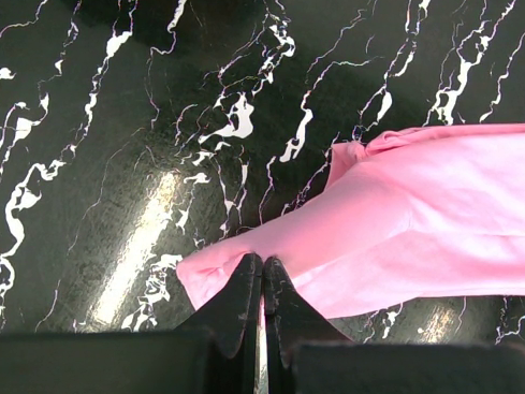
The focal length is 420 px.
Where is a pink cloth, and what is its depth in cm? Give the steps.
Location: (453, 210)
Opposite edges: (387, 132), (404, 300)
Apparent span = √((404 - 387)² + (300 - 132)²) = 169 px
Physical span ≈ 14.3 cm
Depth = focal length · physical span / apparent span = 420 · 14.3 / 169 = 35.5 cm
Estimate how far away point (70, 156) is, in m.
0.36
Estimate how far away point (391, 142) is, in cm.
34.8
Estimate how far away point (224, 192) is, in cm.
37.2
